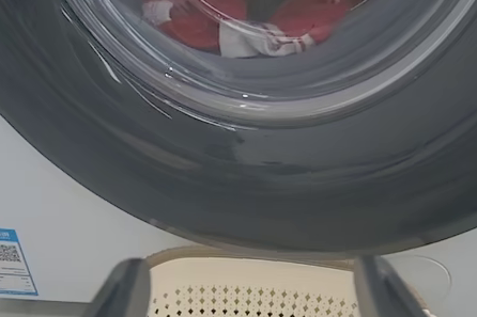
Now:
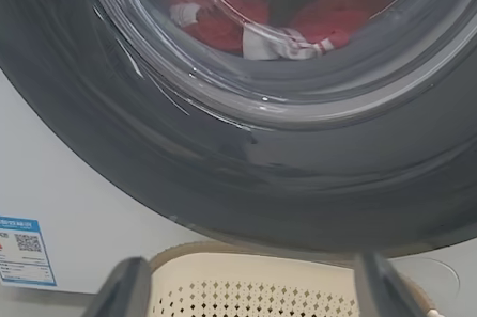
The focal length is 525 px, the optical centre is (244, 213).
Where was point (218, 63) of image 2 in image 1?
[196, 62]
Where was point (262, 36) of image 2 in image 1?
[240, 33]
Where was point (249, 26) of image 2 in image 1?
[226, 22]
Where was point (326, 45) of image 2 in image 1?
[307, 40]
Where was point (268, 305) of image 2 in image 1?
[257, 308]
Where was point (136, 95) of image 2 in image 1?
[110, 98]
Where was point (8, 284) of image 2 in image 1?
out of view
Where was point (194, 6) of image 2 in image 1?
[167, 3]
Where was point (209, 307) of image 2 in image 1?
[196, 313]
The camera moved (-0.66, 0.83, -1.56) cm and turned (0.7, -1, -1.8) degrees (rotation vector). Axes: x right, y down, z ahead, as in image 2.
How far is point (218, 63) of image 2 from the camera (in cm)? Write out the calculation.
Match in image 1: (196, 62)
Lens distortion: small
Corrected for the turn = (196, 62) rotated by (-0.7, 1, 1.8) degrees = (210, 68)
Shift in x = 210 - 218 = -8 px, too small to triangulate
Depth by eye: about 44.4 cm
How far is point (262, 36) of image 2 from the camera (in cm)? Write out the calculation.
Match in image 1: (240, 33)
Lens distortion: small
Corrected for the turn = (240, 33) rotated by (-0.7, 1, 1.8) degrees = (255, 40)
Shift in x = 255 - 262 = -7 px, too small to triangulate
Depth by eye: about 46.0 cm
